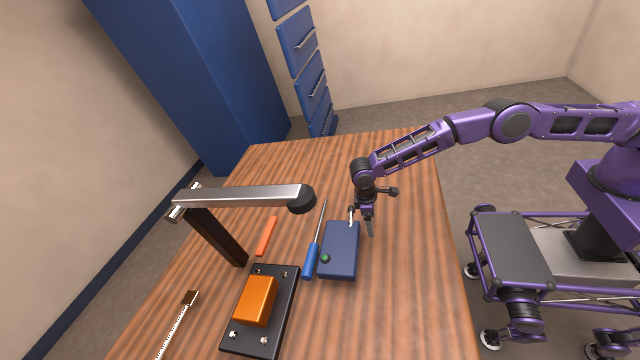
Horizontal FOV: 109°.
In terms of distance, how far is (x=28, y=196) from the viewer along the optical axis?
171.3 centimetres

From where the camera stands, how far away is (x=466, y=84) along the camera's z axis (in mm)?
2887

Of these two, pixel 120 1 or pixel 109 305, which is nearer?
pixel 120 1

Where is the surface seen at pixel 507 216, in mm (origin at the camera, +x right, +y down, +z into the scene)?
(789, 154, 976)

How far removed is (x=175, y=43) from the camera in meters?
1.84

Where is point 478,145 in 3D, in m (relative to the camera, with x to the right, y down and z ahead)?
(1.494, -0.325, 2.185)

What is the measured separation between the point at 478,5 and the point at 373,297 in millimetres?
3078

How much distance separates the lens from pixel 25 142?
5.615ft

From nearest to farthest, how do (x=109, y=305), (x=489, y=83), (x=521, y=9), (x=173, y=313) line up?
(x=173, y=313), (x=109, y=305), (x=521, y=9), (x=489, y=83)

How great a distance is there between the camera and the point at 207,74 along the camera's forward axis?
1.97m

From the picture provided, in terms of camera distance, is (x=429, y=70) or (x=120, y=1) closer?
(x=120, y=1)

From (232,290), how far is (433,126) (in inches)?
31.49

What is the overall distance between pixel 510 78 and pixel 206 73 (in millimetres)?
3331

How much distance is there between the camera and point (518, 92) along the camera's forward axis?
2631 millimetres

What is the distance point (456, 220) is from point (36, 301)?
3166 mm

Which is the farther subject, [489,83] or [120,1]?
[489,83]

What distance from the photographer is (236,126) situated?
7.548 ft

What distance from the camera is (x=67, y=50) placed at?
1.96 metres

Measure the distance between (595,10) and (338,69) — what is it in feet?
8.31

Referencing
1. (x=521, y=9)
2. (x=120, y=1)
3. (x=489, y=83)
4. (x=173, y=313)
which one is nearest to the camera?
(x=173, y=313)

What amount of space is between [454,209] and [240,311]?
167.7cm

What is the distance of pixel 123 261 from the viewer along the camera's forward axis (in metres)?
2.26

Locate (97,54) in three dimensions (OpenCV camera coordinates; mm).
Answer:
(-2072, -1169, 2158)
